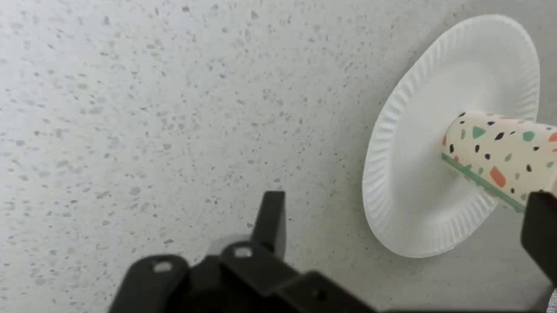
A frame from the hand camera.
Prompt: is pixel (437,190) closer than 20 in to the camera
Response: Yep

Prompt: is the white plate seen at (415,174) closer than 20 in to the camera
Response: Yep

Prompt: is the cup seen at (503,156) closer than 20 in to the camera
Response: Yep

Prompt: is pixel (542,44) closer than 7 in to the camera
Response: Nope

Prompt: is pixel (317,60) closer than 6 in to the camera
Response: Nope

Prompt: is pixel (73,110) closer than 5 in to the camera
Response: Nope

